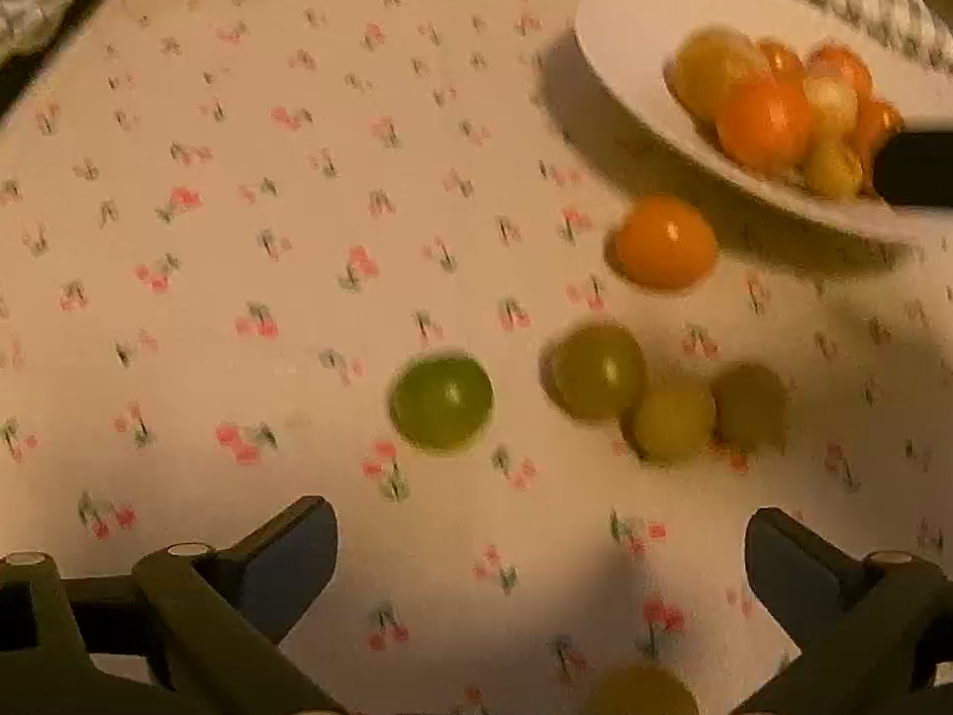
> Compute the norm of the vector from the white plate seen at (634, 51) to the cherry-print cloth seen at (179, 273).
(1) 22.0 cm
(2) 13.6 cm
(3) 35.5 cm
1
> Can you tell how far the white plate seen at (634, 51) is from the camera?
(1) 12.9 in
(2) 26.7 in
1
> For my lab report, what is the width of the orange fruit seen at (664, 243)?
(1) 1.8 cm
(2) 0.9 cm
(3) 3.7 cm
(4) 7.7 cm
3
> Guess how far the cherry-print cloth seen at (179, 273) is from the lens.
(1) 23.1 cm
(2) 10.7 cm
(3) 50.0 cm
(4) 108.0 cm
1
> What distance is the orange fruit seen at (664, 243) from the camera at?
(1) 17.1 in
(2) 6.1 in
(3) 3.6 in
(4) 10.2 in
4
